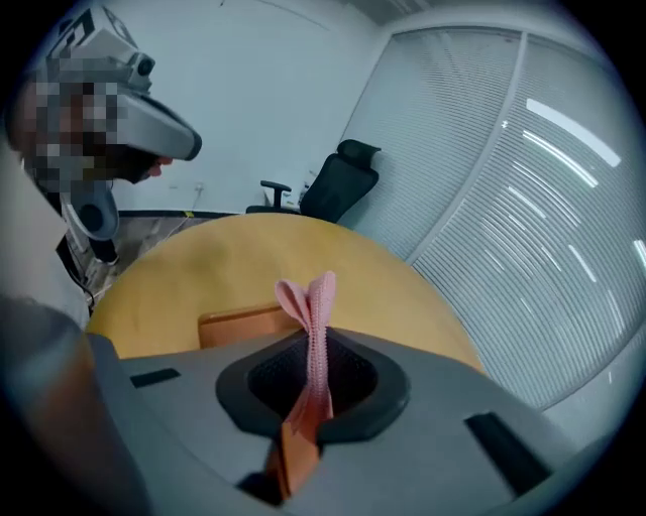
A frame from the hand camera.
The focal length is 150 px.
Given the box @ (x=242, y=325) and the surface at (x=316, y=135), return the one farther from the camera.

surface at (x=316, y=135)

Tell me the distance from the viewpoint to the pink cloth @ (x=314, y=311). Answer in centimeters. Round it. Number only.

10

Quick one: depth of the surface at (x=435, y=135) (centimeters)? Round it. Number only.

61

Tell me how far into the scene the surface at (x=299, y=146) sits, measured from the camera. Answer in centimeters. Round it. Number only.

134

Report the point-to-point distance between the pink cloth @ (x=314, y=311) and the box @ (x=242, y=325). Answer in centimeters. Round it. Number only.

10

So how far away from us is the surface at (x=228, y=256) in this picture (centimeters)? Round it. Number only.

29

